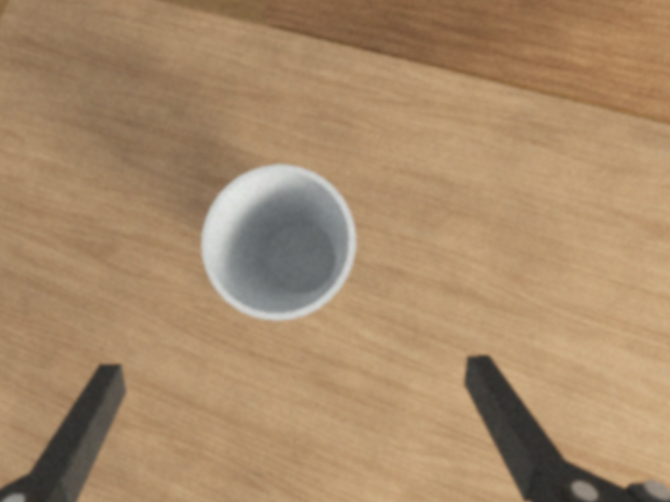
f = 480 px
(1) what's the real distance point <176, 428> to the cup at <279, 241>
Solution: I get 0.151 m.
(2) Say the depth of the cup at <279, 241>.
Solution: 0.346 m from the camera.
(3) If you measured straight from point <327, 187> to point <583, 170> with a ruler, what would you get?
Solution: That's roughly 0.201 m.
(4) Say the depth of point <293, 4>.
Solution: About 0.937 m from the camera.
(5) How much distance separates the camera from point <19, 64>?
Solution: About 0.378 m.
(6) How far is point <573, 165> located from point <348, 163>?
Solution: roughly 0.155 m
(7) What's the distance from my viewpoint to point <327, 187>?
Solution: Point <327, 187> sits about 0.247 m away.
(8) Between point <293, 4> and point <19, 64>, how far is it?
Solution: Roughly 0.682 m in a straight line.
